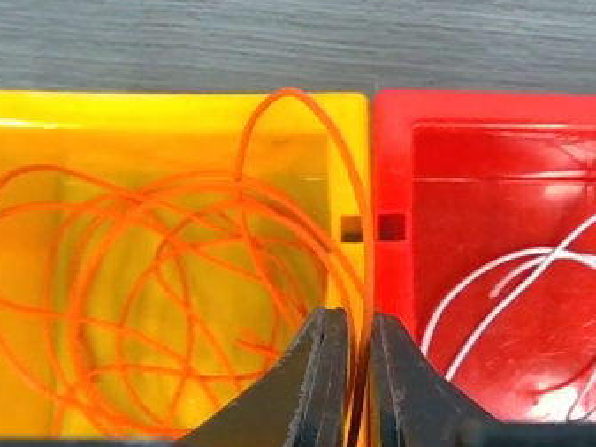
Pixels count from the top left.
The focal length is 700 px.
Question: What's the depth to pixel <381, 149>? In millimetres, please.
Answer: 172 millimetres

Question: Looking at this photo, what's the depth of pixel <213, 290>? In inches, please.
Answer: 9.7 inches

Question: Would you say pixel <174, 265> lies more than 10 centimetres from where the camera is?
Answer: yes

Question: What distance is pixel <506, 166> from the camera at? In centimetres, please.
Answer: 21.9 centimetres

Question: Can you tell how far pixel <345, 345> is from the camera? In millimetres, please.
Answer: 124 millimetres

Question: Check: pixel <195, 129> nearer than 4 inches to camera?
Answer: no

